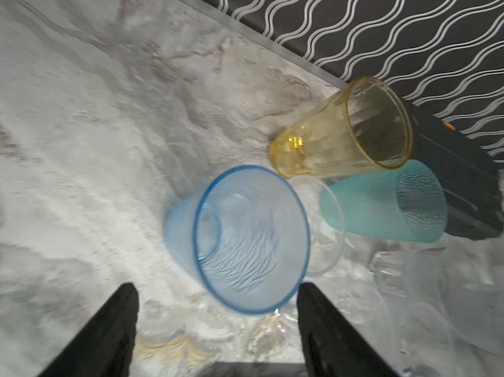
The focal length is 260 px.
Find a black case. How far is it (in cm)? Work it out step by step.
Pixel: (463, 167)
Edges: (431, 114), (489, 237)
Size in pixels = sqrt((489 - 431)^2 + (237 - 114)^2) = 136 px
True size: about 19.5 cm
Distance from the camera = focal length * true size / size in pixels = 260 * 19.5 / 136 = 37.3 cm
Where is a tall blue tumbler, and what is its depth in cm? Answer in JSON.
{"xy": [394, 205], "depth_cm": 25.7}
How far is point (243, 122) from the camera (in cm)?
34.3
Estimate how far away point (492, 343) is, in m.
0.323
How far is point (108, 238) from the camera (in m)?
0.251
